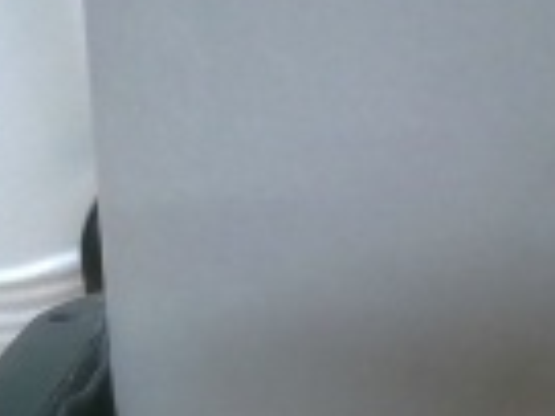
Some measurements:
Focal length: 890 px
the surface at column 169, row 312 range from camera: 6.3 centimetres
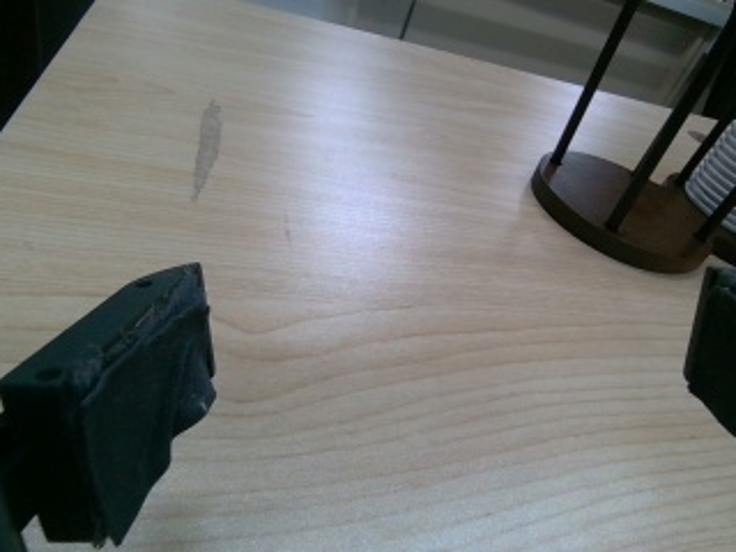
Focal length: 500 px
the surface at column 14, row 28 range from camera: 107.0 centimetres
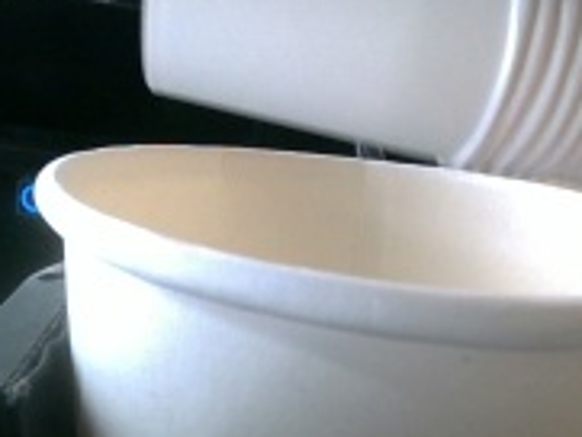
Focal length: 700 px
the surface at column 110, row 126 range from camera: 154.2 centimetres
